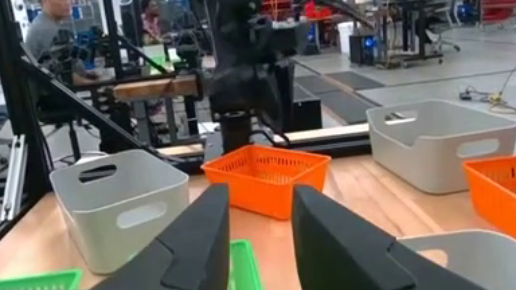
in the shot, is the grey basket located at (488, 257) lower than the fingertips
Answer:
Yes.
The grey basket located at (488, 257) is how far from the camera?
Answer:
I'd estimate 32.9 centimetres.
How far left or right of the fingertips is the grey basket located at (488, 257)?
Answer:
It comes to 19.1 centimetres to the right.
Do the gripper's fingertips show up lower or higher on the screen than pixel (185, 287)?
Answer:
The gripper's fingertips are higher in the picture.
